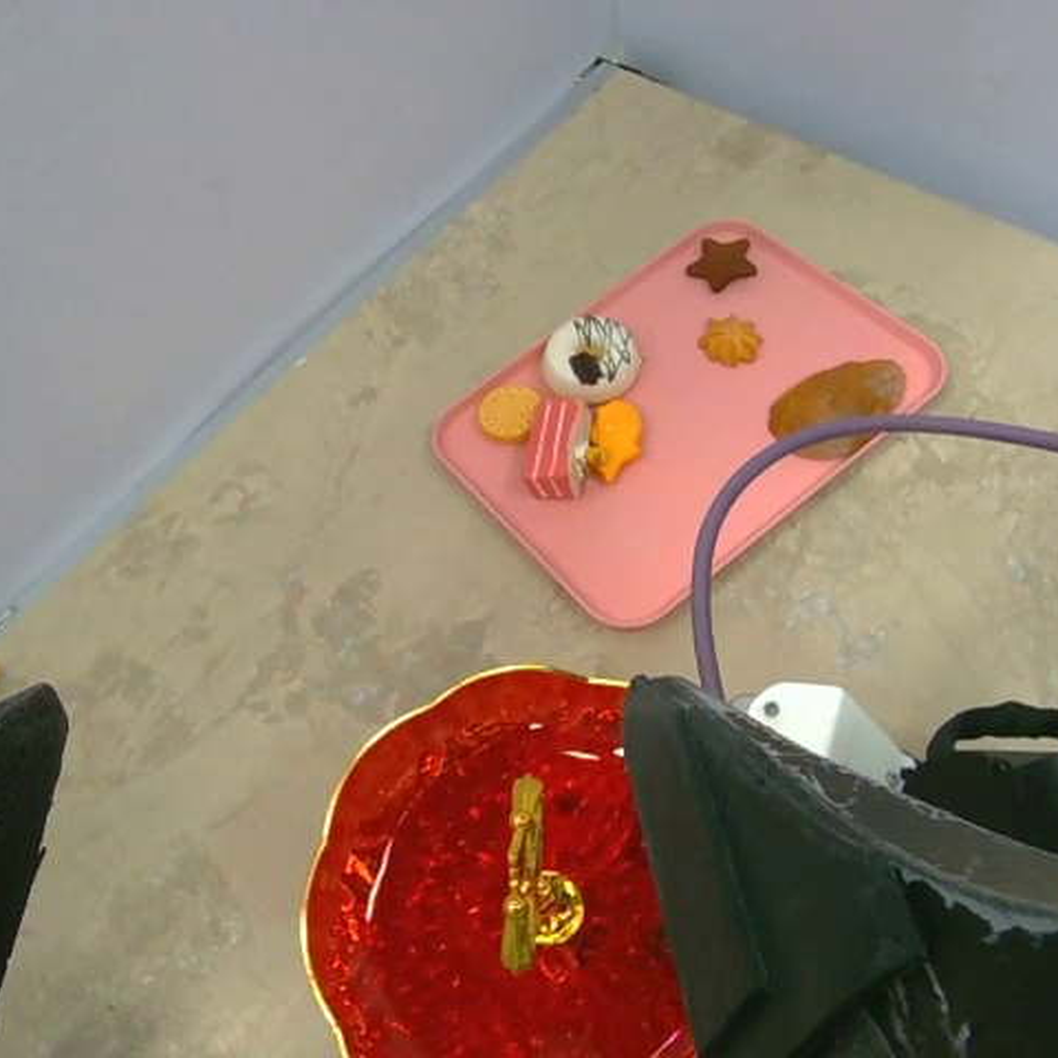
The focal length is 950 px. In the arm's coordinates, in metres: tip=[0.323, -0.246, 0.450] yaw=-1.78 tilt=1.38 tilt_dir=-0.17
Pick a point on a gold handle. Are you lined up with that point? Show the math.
Gold handle: at (530, 871)
Where the gripper would land, going straight down: (503, 916)
Error right in the picture ≈ 0.010 m
Error up in the picture ≈ 0.014 m
Picture right, in the arm's axes = (cos(yaw), sin(yaw)) = (cos(-1.78), sin(-1.78)) = (-0.208, -0.978)
Picture up, in the arm's axes = (-sin(yaw), cos(yaw)) = (0.978, -0.208)
Move = error right * picture right + error up * picture up = 0.010 * (-0.208, -0.978) + 0.014 * (0.978, -0.208) = (0.012, -0.013) m
Target = tip + move = (0.323, -0.246) + (0.012, -0.013) = (0.335, -0.259) m
Distance to move = sqrt(0.012^2 + (-0.013)^2) = 0.018 m
Lined up (within 0.02 m)? 0.018 < 0.02, so yes
